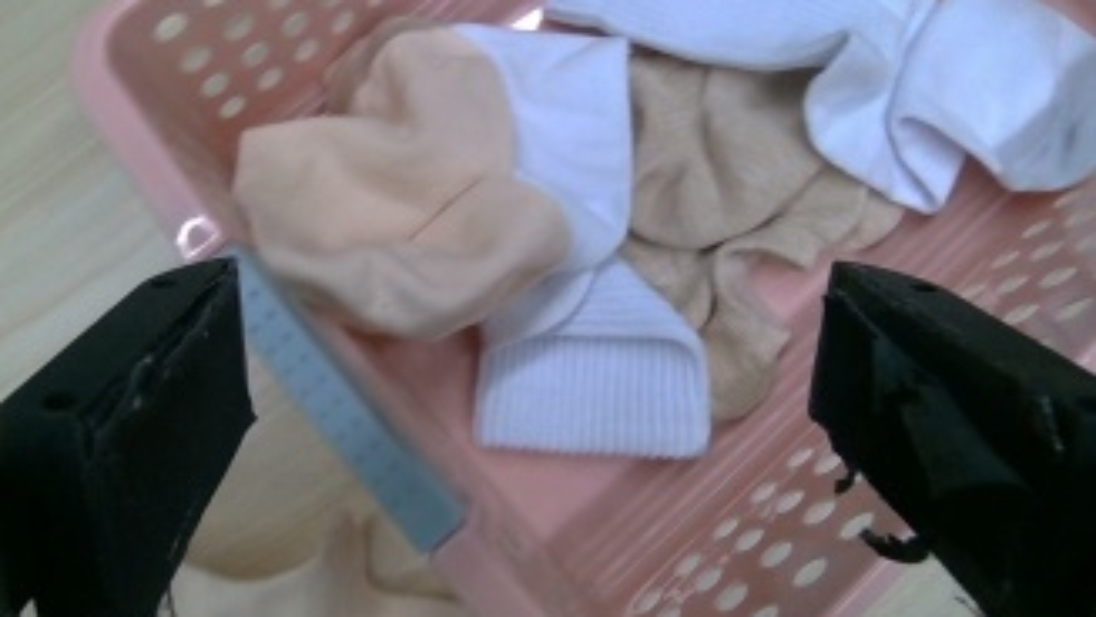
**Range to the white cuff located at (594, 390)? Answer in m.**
0.222

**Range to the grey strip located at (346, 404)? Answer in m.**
0.155

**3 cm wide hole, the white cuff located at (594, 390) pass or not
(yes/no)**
no

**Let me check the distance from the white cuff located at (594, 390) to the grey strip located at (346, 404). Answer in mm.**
94

